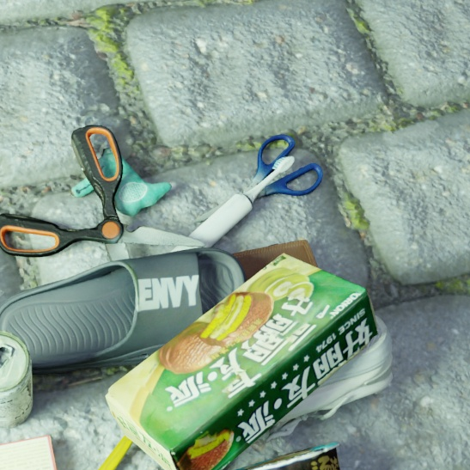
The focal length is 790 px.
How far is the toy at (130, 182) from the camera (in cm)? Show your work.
Edges: (98, 155), (166, 193)
Real size: about 8.7 cm
Size in the image = sqrt((166 - 98)^2 + (193 - 155)^2) = 78 px
Depth = focal length * real size / size in the image = 790 * 8.7 / 78 = 88.1 cm
